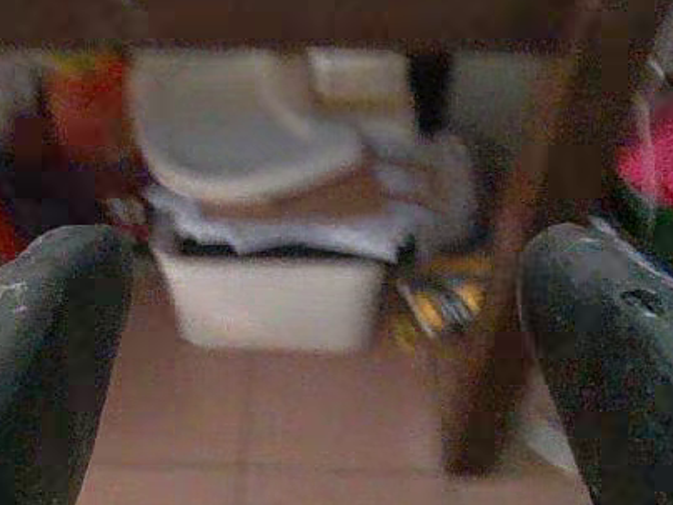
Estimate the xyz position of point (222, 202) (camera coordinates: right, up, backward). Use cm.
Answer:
(-15.4, 6.6, -88.8)

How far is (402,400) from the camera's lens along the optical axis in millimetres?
997

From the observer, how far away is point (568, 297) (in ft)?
0.292

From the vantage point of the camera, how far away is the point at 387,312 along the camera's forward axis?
43.42 inches

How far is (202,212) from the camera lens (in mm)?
887

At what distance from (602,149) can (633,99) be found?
4.6cm

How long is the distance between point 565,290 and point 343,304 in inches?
34.72

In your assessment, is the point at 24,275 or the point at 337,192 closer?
the point at 24,275

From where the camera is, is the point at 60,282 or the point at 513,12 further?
the point at 513,12

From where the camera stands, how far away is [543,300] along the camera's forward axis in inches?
3.80

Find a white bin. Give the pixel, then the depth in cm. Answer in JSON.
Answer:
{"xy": [264, 275], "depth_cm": 92.0}

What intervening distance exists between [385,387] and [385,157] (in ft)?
1.112

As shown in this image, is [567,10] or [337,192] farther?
[337,192]

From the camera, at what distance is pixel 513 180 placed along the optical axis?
602mm

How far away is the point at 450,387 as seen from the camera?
3.331 feet

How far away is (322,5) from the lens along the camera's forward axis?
42.8cm

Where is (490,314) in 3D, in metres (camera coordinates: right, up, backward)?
(0.155, -0.063, -0.699)

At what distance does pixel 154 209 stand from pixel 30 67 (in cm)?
32.8
